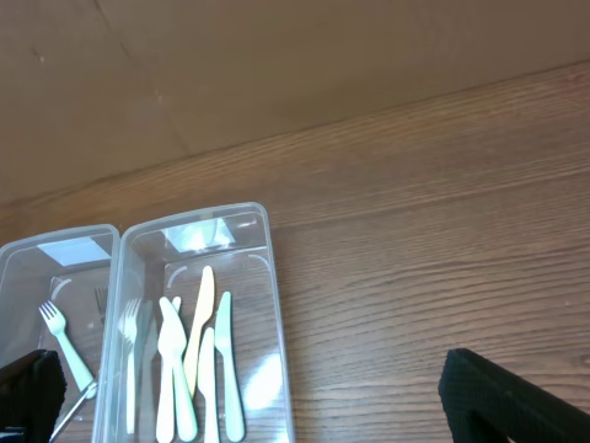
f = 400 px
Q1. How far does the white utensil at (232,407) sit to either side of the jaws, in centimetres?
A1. 1.8 cm to the left.

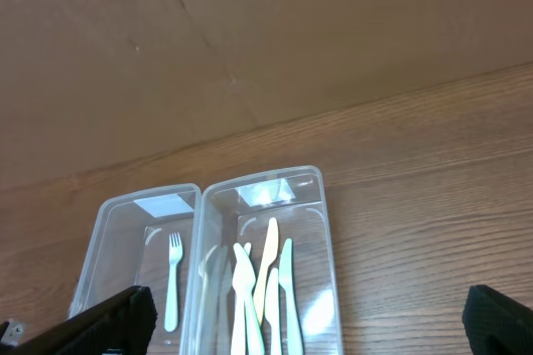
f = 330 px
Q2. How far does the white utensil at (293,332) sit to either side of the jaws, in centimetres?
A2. 1.8 cm to the left.

